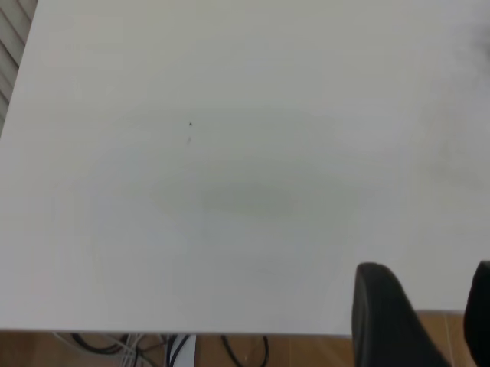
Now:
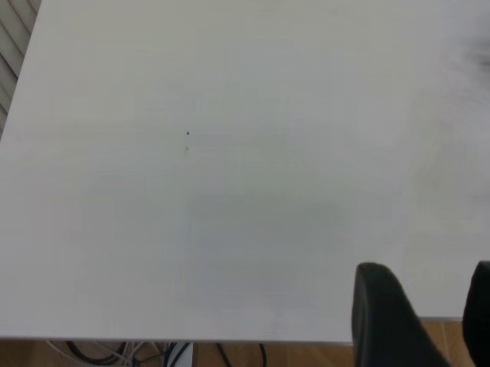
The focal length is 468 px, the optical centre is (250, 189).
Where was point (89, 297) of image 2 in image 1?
[90, 288]
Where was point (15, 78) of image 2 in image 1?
[16, 66]
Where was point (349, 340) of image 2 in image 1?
[350, 336]
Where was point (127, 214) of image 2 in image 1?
[127, 205]
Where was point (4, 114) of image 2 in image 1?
[6, 103]
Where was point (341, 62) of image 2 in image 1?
[346, 51]
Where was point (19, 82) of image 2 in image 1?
[20, 70]
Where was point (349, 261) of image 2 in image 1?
[351, 255]
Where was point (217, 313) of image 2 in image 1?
[218, 305]
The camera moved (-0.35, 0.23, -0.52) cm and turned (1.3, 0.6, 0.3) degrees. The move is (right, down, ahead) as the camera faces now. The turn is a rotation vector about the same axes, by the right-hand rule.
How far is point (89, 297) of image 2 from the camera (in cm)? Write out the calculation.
Same point in image 1: (90, 288)
Lens distortion: small
Without the rotation = (90, 288) rotated by (-1.3, -0.6, -0.3) degrees = (84, 300)
Parallax in x = 84 - 89 = -5 px, too small to triangulate
Depth by eye: about 47.1 cm
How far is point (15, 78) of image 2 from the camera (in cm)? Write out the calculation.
Same point in image 1: (16, 66)
Lens distortion: small
Without the rotation = (16, 66) rotated by (-1.3, -0.6, -0.3) degrees = (11, 78)
Parallax in x = 11 - 15 = -4 px, too small to triangulate
Depth by eye: about 69.6 cm
